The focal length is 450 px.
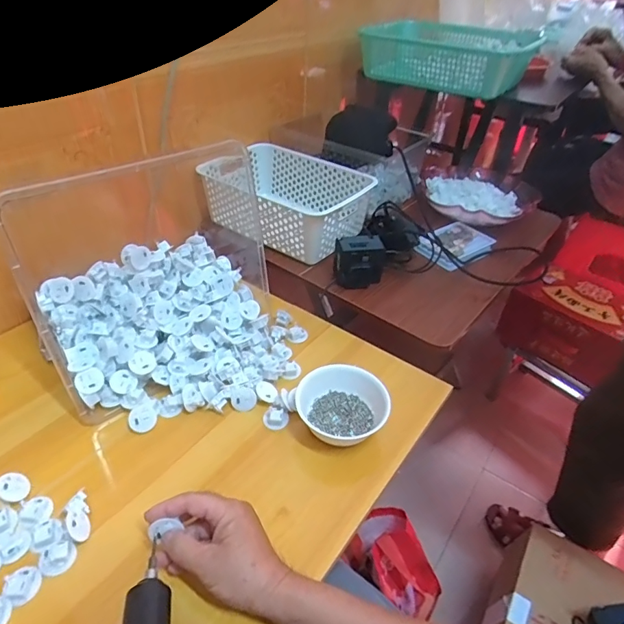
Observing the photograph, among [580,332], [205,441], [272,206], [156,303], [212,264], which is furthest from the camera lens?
[580,332]

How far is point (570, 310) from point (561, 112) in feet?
2.950

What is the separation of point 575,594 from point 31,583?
0.736m

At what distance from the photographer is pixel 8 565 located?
43.7 cm

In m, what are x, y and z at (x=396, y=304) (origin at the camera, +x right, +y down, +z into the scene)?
(0.151, -0.014, 0.813)

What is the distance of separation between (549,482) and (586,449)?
0.550 metres

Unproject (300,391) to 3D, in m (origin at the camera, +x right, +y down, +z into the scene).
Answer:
(-0.015, 0.100, 0.571)

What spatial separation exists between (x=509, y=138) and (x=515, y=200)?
0.613 feet

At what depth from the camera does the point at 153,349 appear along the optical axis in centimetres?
61.5

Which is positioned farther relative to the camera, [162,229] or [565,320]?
[565,320]

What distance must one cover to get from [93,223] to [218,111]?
33.4cm

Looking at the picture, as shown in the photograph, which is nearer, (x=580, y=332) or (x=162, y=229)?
(x=162, y=229)

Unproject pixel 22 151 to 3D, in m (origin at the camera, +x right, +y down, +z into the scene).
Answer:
(-0.398, -0.221, 0.621)

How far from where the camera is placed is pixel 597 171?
1141mm

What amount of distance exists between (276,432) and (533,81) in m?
1.215

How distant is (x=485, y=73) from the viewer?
0.913m

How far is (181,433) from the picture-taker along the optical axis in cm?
58.6

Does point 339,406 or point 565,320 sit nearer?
point 339,406

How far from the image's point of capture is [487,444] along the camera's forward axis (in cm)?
114.8

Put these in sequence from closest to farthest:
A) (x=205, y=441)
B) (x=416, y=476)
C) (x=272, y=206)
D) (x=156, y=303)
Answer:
(x=205, y=441), (x=156, y=303), (x=272, y=206), (x=416, y=476)

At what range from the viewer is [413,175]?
101.0 centimetres

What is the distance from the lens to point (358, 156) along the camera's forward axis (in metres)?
0.916

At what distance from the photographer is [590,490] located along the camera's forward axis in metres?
0.715
